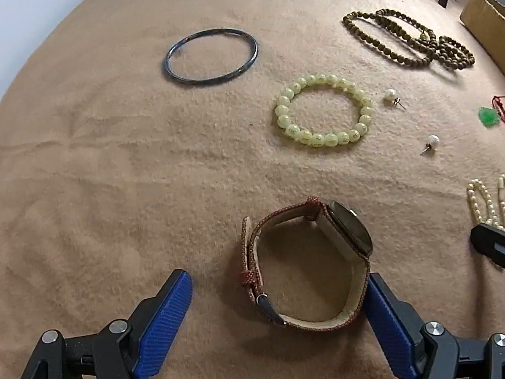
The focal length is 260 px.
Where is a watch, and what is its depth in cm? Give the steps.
Pixel: (338, 222)
Opposite edges: (241, 254), (369, 271)
Apparent size = √((369 - 241)² + (271 - 254)²) = 129 px
Actual size ≈ 5.5 cm
Depth = focal length · actual size / apparent size = 260 · 5.5 / 129 = 11.1 cm
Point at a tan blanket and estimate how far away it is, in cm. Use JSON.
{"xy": [109, 176], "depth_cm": 13.2}
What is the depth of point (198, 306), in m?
0.110
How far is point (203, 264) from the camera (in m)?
0.117
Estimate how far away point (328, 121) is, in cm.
14.7
